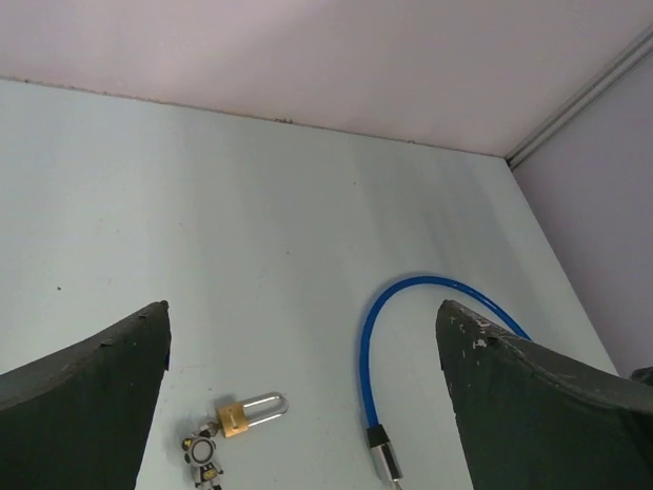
how far forward must the claw go to be level with the small brass padlock
Give it in cm.
Answer: About 8.8 cm
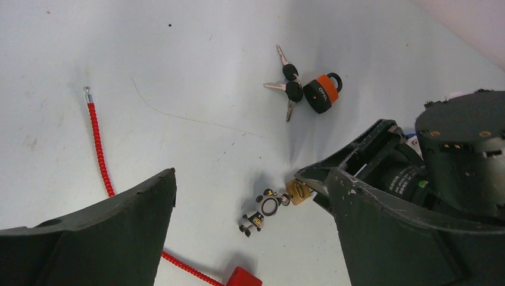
how far forward must the claw go to be level with the key located at 290,71
Give it in cm.
Answer: About 22.3 cm
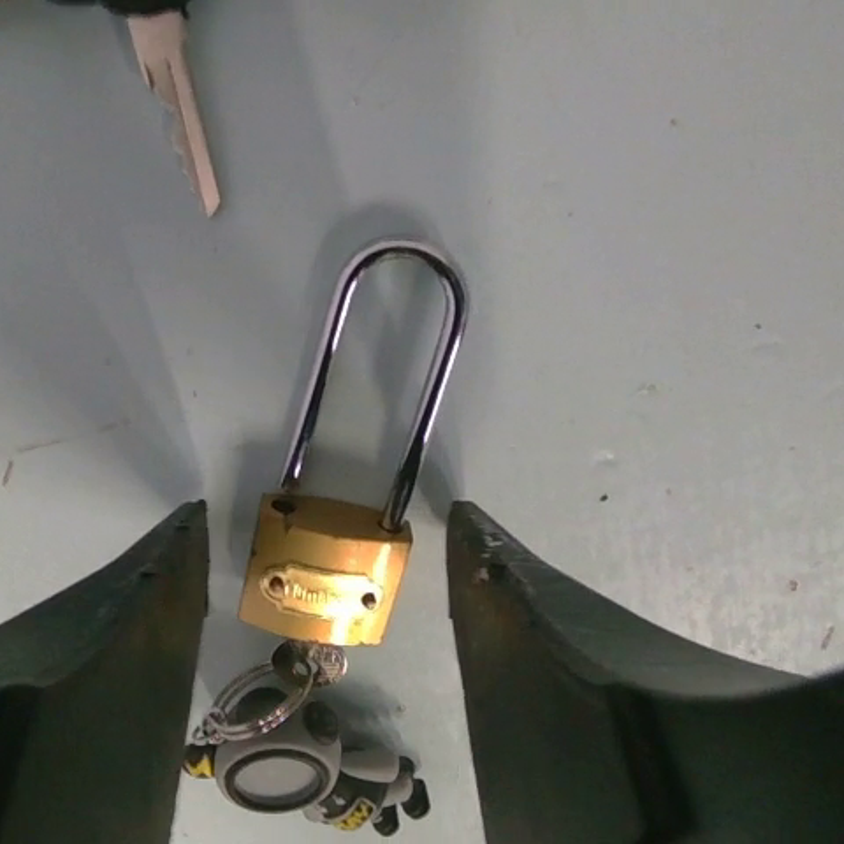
how far forward must the claw go to be level with the key located at 167,69
Give it in cm.
Answer: About 3.6 cm
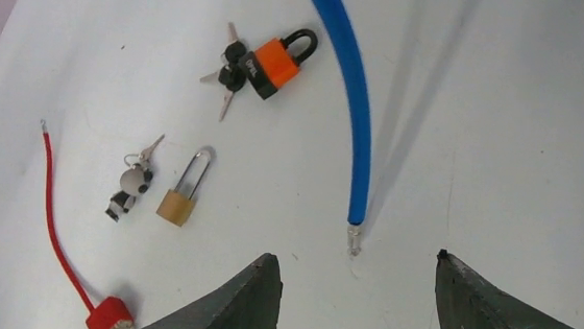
how far forward must the claw go to be level with the brass padlock
Give it in cm.
Answer: About 17.6 cm
